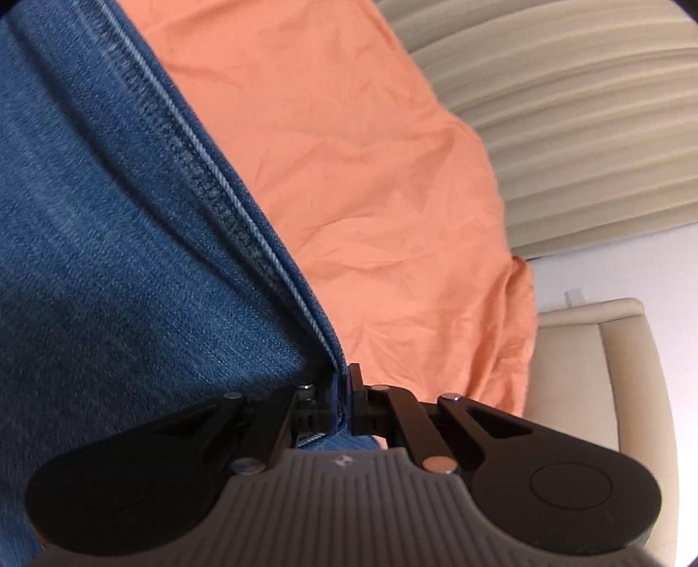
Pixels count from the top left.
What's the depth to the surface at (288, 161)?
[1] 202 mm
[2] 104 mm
1
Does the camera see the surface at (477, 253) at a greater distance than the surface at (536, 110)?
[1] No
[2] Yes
1
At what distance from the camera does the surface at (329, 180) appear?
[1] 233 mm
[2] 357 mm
1
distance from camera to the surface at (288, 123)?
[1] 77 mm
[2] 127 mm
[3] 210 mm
3
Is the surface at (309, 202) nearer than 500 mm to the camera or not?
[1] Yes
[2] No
1
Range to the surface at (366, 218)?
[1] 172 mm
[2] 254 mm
2
